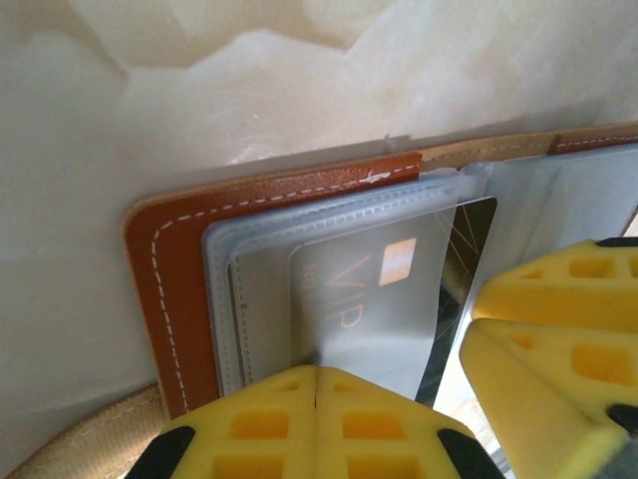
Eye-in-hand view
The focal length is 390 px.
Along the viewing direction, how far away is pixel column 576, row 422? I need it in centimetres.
6.9 centimetres
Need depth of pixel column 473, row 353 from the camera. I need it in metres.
0.097 metres
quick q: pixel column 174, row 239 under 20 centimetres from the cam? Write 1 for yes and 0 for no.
1
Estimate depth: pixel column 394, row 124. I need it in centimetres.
7.7 centimetres
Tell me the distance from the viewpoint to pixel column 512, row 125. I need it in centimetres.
9.6 centimetres
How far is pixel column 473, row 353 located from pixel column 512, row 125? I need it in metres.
0.058 metres
